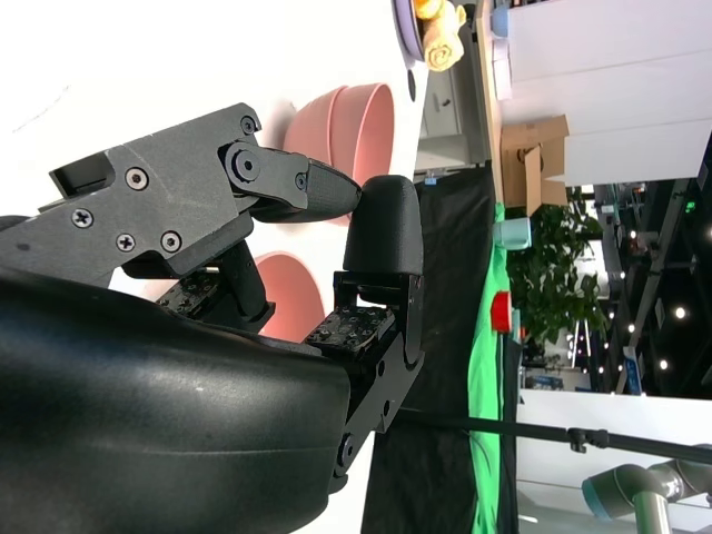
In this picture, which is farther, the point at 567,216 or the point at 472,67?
the point at 567,216

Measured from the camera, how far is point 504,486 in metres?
1.005

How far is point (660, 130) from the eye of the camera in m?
2.066

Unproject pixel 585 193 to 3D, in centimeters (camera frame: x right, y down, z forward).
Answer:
(203.9, -69.2, 391.6)

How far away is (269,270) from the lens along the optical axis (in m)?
0.277

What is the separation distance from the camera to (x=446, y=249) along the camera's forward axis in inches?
41.61

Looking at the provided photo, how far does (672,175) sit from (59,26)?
106.10 inches

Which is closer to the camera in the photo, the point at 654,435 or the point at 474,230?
the point at 474,230

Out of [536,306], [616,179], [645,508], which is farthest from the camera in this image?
[536,306]

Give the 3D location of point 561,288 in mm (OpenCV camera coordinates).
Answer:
(1604, 148, 3464)

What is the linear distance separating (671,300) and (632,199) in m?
1.114

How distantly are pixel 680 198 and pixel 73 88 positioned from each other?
17.295ft

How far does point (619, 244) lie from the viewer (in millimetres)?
4612

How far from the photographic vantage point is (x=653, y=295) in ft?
14.717

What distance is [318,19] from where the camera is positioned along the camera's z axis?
445 mm

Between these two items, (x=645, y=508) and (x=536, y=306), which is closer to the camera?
(x=645, y=508)

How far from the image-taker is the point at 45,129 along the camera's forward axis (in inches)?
7.16

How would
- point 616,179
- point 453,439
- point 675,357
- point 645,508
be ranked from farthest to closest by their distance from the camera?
point 675,357 → point 616,179 → point 645,508 → point 453,439

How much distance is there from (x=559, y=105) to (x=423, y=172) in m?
1.227

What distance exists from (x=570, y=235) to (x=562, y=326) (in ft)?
2.470

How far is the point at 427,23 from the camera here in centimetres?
74.6

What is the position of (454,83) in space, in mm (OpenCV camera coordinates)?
(398, -774, 1818)

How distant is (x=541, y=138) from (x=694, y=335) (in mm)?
3589
